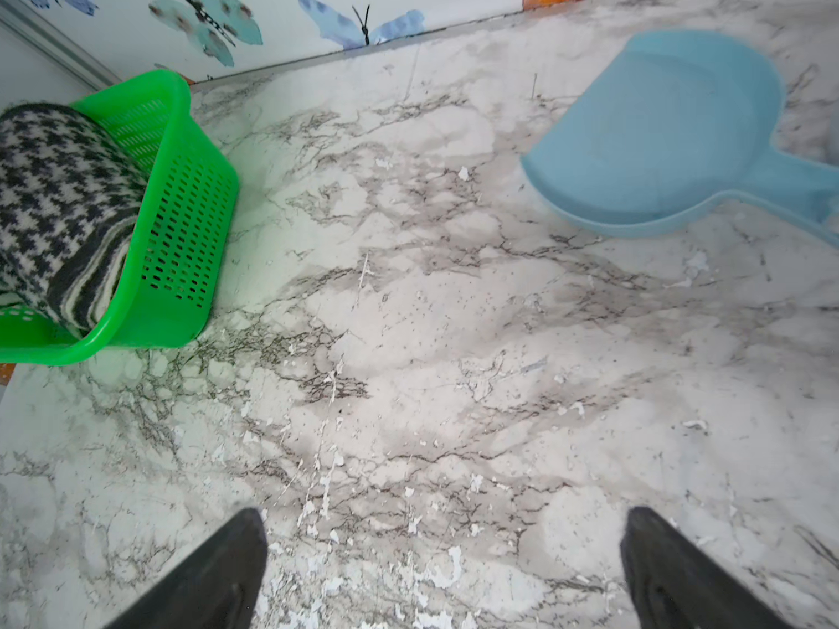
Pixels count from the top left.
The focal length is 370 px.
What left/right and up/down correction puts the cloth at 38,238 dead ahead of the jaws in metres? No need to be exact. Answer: 0.35 m to the left and 0.00 m up
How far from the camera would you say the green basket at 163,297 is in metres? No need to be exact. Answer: 0.32 m
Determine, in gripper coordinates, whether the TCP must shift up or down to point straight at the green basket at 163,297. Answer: down
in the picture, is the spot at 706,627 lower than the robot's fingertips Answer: yep
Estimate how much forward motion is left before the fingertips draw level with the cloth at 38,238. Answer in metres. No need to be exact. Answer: 0.25 m
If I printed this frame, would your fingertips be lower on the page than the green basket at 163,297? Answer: yep
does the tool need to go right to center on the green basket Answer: nope
